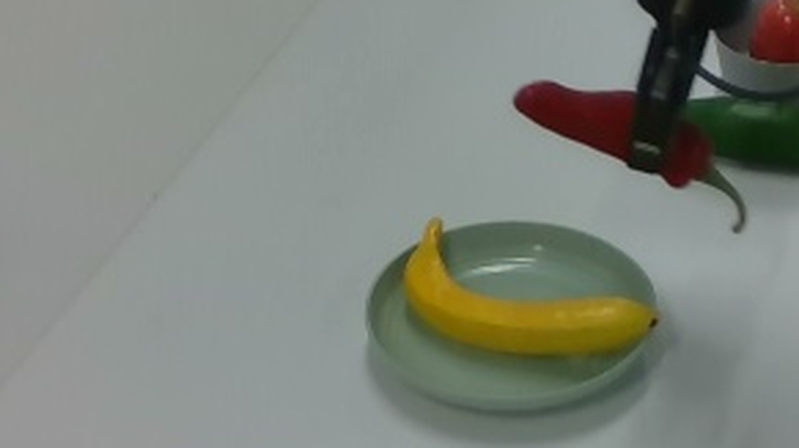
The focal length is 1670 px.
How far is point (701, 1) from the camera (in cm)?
98.7
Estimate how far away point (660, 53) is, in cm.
101.6
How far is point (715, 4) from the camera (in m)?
0.99
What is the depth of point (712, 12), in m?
0.99
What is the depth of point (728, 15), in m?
1.00
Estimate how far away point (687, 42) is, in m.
1.01
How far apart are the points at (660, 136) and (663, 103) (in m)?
0.03
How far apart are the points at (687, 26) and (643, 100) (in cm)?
5.1
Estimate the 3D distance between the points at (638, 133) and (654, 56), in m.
0.06
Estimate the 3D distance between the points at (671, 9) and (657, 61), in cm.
3.6
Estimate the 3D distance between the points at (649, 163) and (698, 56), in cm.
8.6
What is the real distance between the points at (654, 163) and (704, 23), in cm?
12.5
